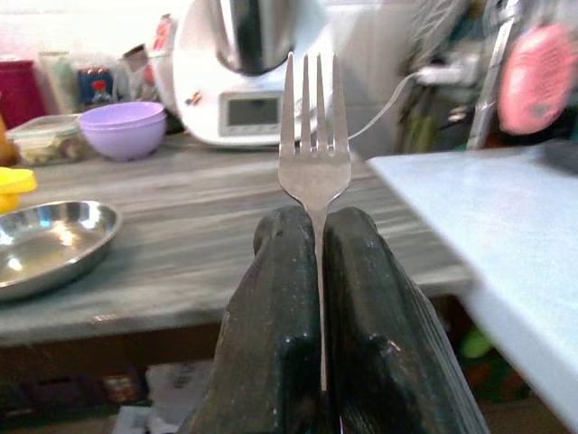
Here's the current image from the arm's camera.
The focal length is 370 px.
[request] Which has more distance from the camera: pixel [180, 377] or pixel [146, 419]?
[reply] pixel [146, 419]
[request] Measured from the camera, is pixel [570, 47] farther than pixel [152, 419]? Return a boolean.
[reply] False
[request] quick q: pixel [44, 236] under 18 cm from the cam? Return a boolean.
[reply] False
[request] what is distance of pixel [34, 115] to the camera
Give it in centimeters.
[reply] 80.3
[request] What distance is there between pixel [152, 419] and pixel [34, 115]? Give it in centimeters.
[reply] 68.7
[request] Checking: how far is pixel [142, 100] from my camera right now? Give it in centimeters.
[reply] 80.9
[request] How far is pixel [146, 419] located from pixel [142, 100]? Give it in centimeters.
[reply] 80.2
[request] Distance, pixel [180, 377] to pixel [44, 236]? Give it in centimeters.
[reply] 52.9
